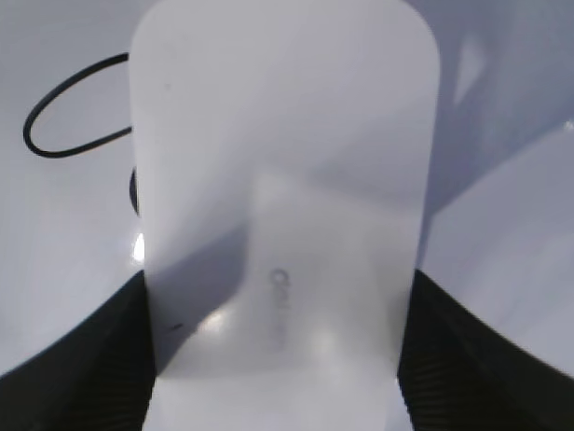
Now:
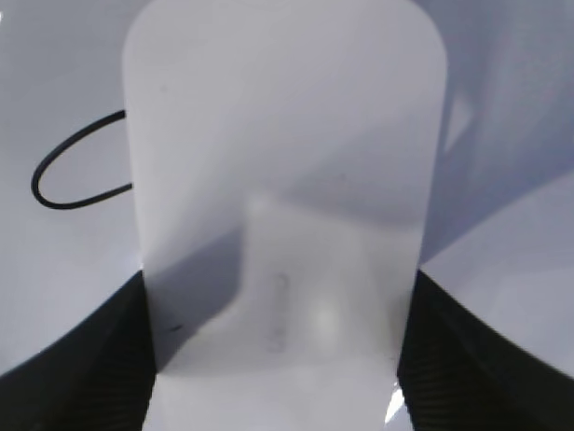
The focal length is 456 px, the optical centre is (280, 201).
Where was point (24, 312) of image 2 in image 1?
[17, 264]
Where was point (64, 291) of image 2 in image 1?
[57, 242]
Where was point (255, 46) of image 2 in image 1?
out of view
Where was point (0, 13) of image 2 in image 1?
out of view
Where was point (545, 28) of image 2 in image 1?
out of view
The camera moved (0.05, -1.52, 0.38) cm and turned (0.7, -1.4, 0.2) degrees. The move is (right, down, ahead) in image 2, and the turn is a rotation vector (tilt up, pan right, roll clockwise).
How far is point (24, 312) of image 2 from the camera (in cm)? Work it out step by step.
Same point in image 1: (17, 264)
Lens distortion: small
Corrected for the turn = (17, 264) rotated by (-0.7, 1.4, -0.2) degrees = (31, 270)
Parallax in y = 270 - 312 = -42 px
Pixels from centre = 270 - 201 = 69 px
Depth = (focal length * move down - pixels from centre * move ahead) / parallax = (456 * (-1.52) - 69 * 0.38) / (-42) = (-693.12 - 26.22) / (-42) = -719.34 / (-42) = 17.1 cm
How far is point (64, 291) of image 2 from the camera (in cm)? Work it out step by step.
Same point in image 1: (57, 242)
Lens distortion: small
Corrected for the turn = (57, 242) rotated by (-0.7, 1.4, -0.2) degrees = (71, 248)
Parallax in y = 248 - 291 = -43 px
Pixels from centre = 248 - 201 = 47 px
Depth = (focal length * move down - pixels from centre * move ahead) / parallax = (456 * (-1.52) - 47 * 0.38) / (-43) = (-693.12 - 17.86) / (-43) = -710.98 / (-43) = 16.5 cm
